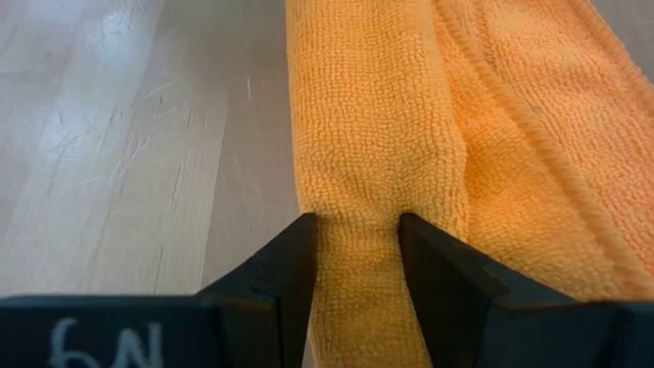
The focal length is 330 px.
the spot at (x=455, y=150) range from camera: 113mm
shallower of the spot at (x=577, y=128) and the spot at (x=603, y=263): the spot at (x=603, y=263)
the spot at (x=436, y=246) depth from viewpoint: 83mm
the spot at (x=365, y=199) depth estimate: 113mm
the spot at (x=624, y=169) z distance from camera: 115mm
